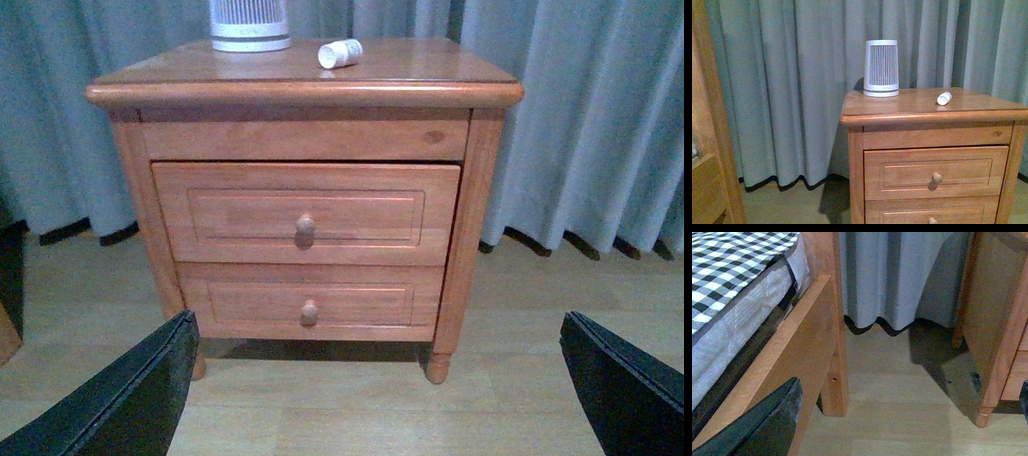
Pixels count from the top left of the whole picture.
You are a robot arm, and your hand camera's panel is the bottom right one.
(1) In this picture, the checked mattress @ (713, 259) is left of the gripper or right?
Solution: left
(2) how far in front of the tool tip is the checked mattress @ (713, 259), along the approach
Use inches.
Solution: approx. 8.2in
